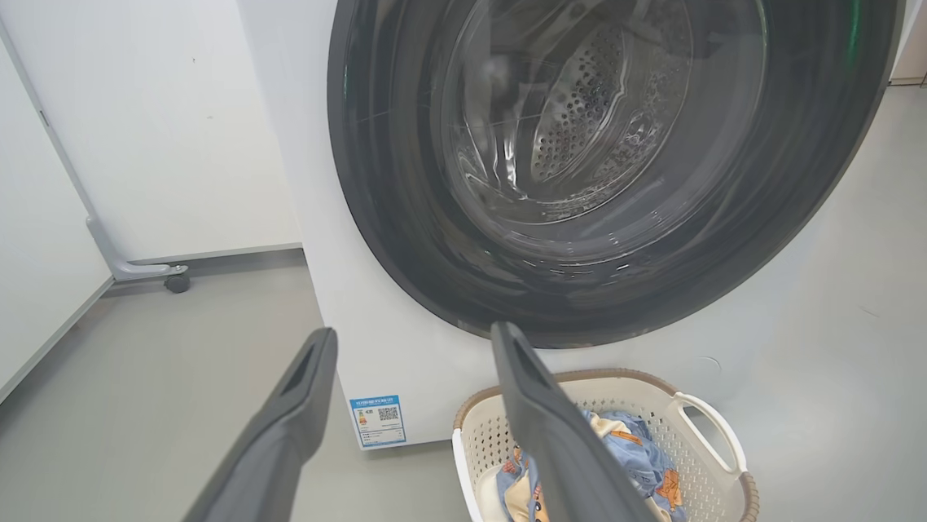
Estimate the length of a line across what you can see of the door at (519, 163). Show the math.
Real size ≈ 46.0 cm
Endpoints: (336, 163), (850, 163)
Apparent size = 850 - 336 = 514 px
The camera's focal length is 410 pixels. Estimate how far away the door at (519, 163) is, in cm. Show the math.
Depth = focal length · real size / apparent size = 410 · 46.0 / 514 = 36.7 cm
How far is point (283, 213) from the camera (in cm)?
101.2
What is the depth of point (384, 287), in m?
0.448
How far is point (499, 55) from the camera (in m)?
0.369
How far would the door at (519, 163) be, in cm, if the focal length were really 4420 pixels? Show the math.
Depth = focal length · real size / apparent size = 4420 · 46.0 / 514 = 395.6 cm
